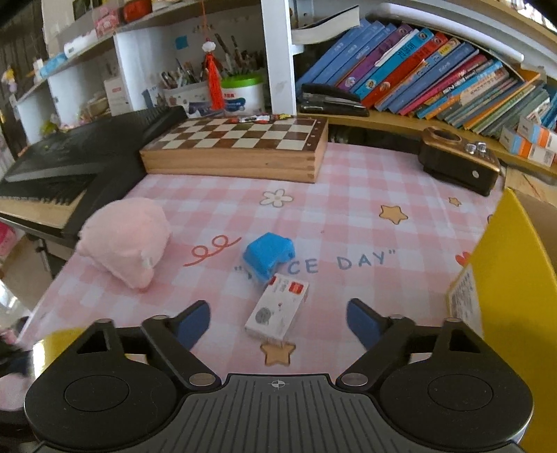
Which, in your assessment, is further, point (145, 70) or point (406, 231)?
point (145, 70)

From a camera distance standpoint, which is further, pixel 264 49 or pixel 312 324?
pixel 264 49

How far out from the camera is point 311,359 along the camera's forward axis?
176 millimetres

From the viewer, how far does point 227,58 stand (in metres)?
0.517

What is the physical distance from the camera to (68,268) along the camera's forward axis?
255 mm

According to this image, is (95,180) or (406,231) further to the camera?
(95,180)

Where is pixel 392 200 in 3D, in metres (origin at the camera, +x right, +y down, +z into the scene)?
(0.142, -0.051, 0.304)

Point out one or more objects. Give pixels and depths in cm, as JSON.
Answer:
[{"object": "stapler", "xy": [330, 100], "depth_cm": 42.4}, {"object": "black keyboard", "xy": [67, 163], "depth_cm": 43.0}, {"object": "small white box", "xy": [279, 312], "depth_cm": 19.1}, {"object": "pink plush toy", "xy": [125, 240], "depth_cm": 19.4}, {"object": "blue block", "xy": [268, 255], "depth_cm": 22.2}, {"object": "wooden chessboard case", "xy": [237, 150], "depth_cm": 32.9}]

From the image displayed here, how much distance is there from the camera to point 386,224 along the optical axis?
273 millimetres

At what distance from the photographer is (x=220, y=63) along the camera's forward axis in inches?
21.54

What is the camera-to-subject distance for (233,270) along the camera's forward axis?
24.2 centimetres

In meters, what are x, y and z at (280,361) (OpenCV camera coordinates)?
(0.001, 0.088, 0.177)

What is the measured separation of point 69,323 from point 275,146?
326 mm

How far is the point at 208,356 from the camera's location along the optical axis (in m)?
0.181

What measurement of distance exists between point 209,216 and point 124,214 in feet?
0.373

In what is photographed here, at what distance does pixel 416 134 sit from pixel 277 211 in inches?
12.05

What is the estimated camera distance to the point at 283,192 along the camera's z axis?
0.327 metres

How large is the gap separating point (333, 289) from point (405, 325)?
0.444 ft
